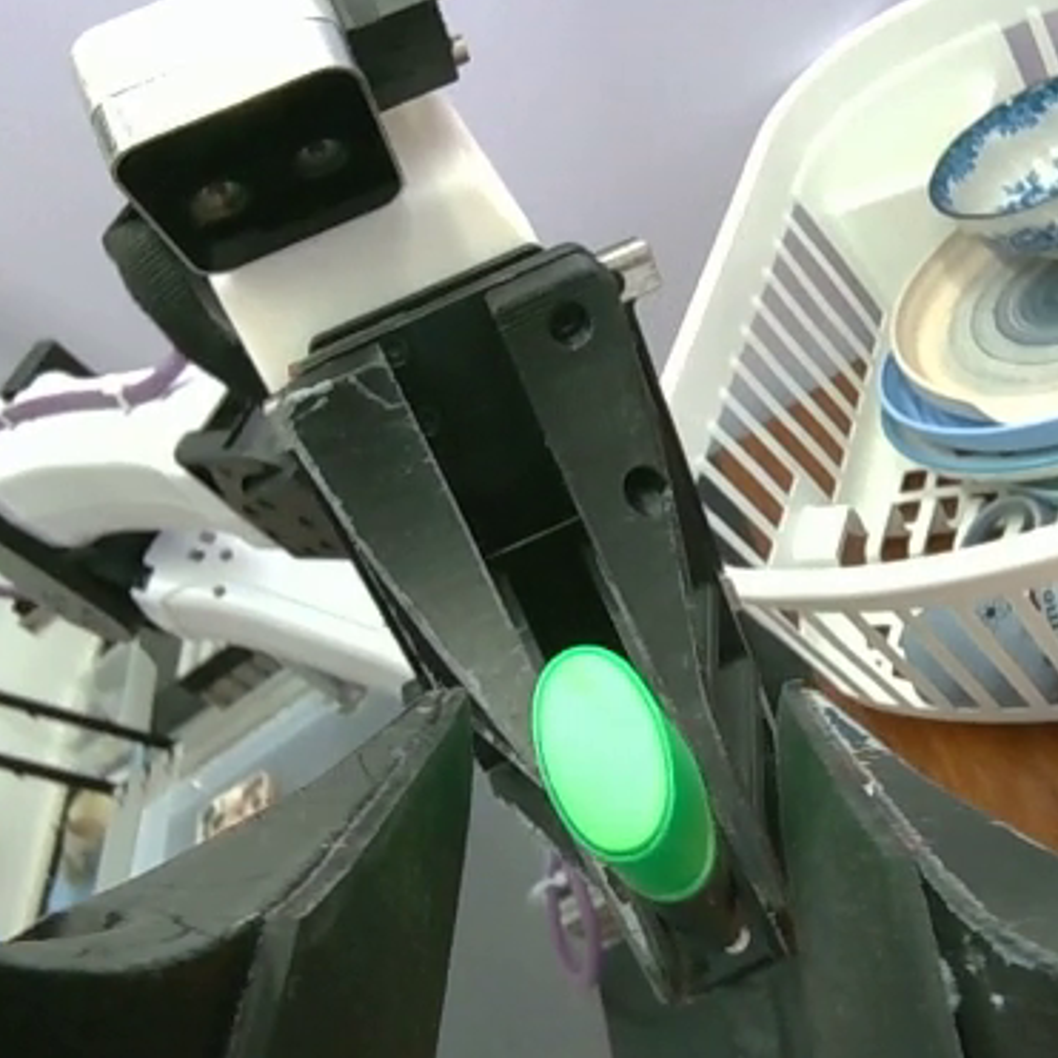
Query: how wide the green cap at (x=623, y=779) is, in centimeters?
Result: 1.6
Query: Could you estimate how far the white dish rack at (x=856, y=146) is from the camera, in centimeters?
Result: 65.8
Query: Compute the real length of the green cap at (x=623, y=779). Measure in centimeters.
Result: 3.3
